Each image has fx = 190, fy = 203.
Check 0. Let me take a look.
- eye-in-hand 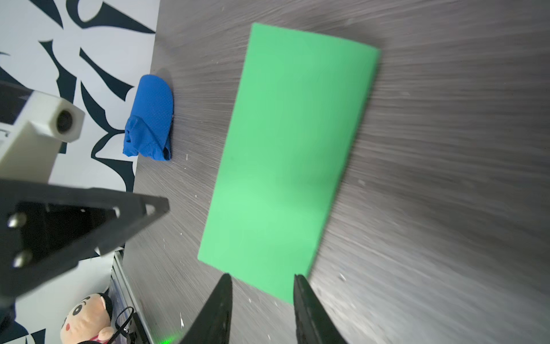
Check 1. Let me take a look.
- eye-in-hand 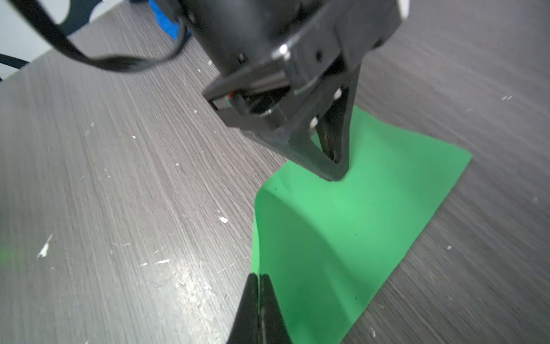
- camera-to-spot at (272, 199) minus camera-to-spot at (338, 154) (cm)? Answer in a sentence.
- The depth gap between the spot at (338, 154) and the farther spot at (272, 199) is 2.1 centimeters.
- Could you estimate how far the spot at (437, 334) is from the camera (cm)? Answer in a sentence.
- The photo places the spot at (437, 334) at a depth of 11.0 centimeters.
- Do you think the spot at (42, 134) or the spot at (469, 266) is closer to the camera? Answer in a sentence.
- Comparing how far the spot at (42, 134) and the spot at (469, 266) are from the camera, the nearer is the spot at (469, 266).
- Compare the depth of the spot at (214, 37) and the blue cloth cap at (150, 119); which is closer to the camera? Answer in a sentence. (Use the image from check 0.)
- Of the spot at (214, 37) and the blue cloth cap at (150, 119), the lower depth value goes to the spot at (214, 37).
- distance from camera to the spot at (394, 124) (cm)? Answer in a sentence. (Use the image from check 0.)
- The camera is separated from the spot at (394, 124) by 13.4 centimeters.
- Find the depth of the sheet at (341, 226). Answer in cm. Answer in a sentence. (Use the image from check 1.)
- Looking through the camera, the sheet at (341, 226) is about 13.8 centimeters away.
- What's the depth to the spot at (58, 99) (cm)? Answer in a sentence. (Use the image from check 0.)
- The spot at (58, 99) has a depth from the camera of 15.9 centimeters.
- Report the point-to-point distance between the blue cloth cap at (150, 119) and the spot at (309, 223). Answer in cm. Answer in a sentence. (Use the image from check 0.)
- The actual distance between the blue cloth cap at (150, 119) and the spot at (309, 223) is close to 34.1 centimeters.
